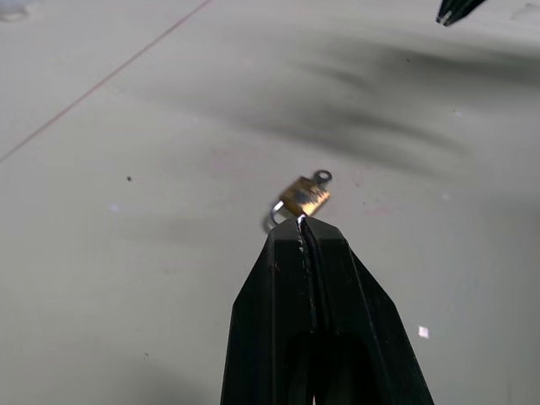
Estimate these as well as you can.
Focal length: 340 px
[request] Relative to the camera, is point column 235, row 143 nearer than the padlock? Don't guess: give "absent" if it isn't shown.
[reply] no
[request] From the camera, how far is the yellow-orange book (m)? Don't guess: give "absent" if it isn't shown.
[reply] absent
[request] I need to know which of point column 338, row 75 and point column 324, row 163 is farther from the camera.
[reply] point column 338, row 75
